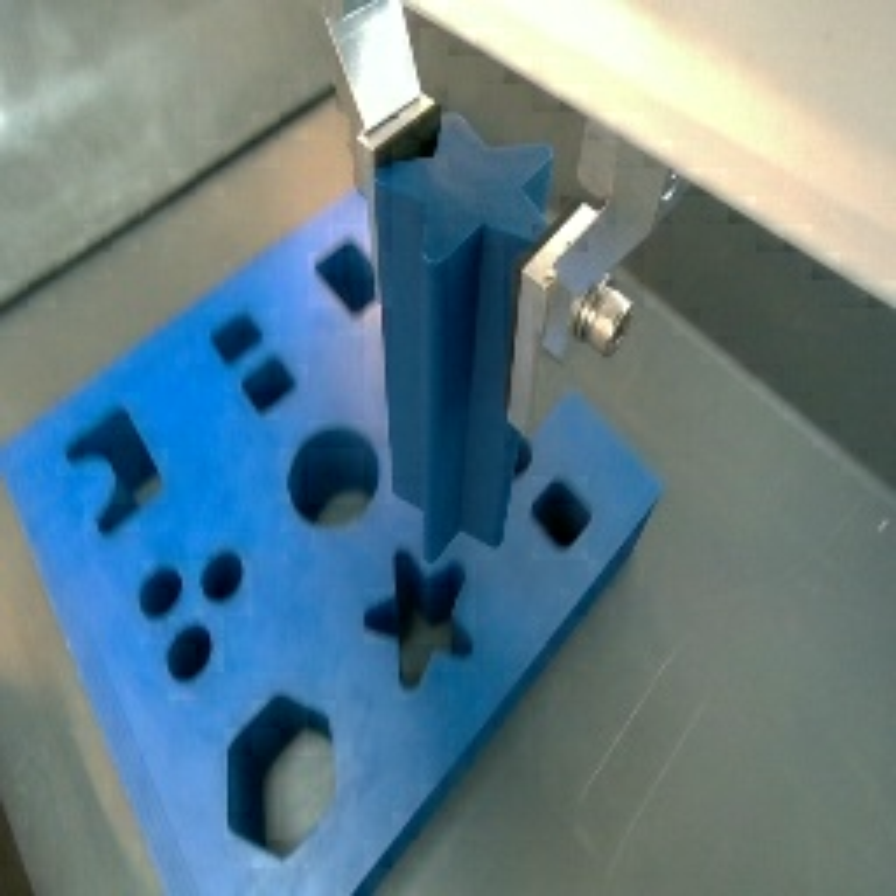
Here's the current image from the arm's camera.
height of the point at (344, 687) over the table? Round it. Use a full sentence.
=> Measured up from the table, the point at (344, 687) is at 5 cm.
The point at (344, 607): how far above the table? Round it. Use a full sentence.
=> Measured up from the table, the point at (344, 607) is at 5 cm.
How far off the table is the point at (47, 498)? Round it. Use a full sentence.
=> Measured up from the table, the point at (47, 498) is at 5 cm.
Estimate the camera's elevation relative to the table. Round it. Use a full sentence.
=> The camera is 27 cm above the table.
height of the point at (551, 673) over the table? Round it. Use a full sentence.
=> Measured up from the table, the point at (551, 673) is at 0 cm.
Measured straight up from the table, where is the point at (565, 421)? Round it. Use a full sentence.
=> Relative to the table, the height of the point at (565, 421) is 5 cm.
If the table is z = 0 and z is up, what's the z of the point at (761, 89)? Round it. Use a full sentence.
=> Measured up from the table, the point at (761, 89) is at 23 cm.
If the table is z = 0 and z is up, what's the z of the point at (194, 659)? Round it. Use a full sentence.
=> The point at (194, 659) is 3 cm above the table.
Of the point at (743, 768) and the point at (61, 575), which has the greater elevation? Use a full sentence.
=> Of the point at (743, 768) and the point at (61, 575), the point at (61, 575) is higher.
